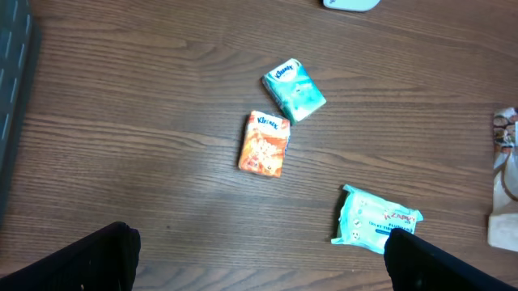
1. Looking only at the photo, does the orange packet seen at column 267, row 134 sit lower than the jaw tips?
No.
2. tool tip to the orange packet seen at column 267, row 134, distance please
That's about 22.9 centimeters.
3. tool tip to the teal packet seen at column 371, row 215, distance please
That's about 29.4 centimeters.
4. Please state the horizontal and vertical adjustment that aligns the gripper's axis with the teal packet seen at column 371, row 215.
It's 14.6 centimeters right and 16.1 centimeters down in the gripper's frame.
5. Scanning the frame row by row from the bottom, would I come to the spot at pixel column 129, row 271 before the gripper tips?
Yes.
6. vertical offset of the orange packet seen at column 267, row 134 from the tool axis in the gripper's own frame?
You'd move 5.5 centimeters down.
